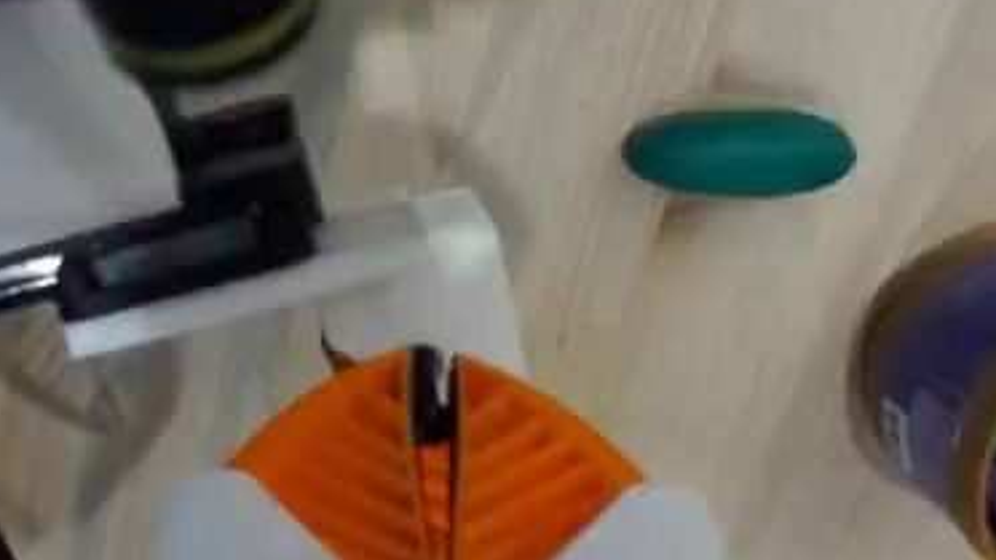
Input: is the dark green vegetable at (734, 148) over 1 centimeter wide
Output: Yes
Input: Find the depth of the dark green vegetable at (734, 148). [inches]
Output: The camera is 14.5 inches from the dark green vegetable at (734, 148).
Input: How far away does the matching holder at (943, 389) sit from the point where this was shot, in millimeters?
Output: Around 378 millimeters.
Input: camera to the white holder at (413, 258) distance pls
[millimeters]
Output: It's 193 millimeters away.
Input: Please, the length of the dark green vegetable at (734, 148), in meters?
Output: Estimated 0.089 meters.
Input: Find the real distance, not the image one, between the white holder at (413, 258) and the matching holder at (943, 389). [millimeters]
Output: The distance is about 277 millimeters.
